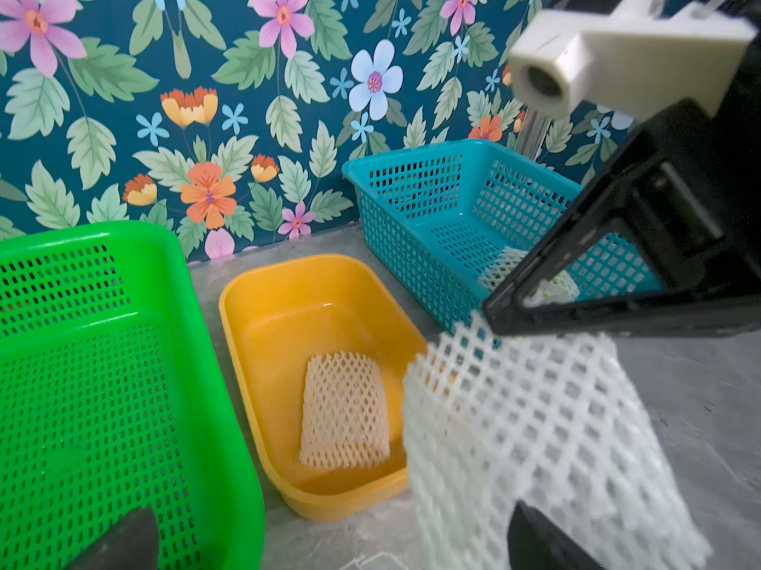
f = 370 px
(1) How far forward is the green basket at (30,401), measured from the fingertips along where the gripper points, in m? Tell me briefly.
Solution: About 0.210 m along the axis.
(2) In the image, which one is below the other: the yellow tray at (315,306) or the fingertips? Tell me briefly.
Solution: In the image, the fingertips are below the yellow tray at (315,306).
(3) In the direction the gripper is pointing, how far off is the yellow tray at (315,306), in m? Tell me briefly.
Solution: Close to 0.335 m.
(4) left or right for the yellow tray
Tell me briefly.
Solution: From what I can see, left.
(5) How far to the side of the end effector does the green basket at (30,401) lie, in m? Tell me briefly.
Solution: From here, 0.287 m to the left.
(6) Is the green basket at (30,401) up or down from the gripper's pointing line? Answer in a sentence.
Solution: Move the gripper down.
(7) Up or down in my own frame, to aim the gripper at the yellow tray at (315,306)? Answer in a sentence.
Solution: It's down.
